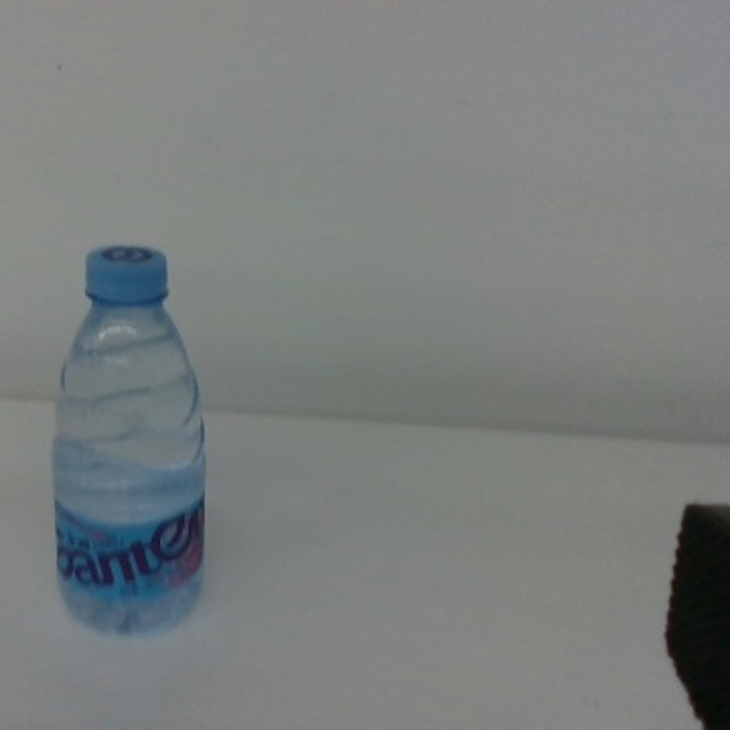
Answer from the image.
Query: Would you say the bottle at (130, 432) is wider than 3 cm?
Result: Yes
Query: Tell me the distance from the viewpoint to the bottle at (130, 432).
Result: About 36.4 cm
